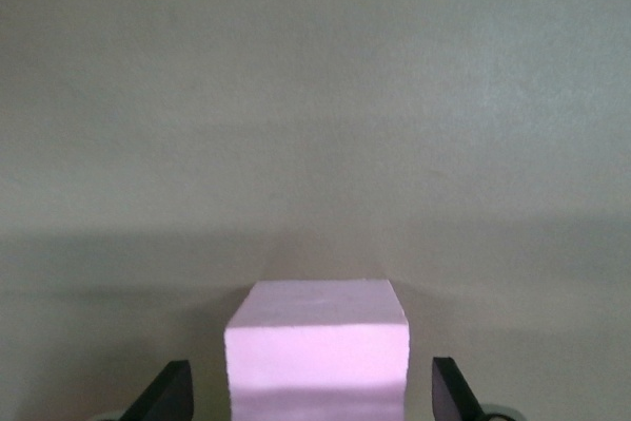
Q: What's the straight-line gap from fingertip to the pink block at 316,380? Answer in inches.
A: 1.4 inches.
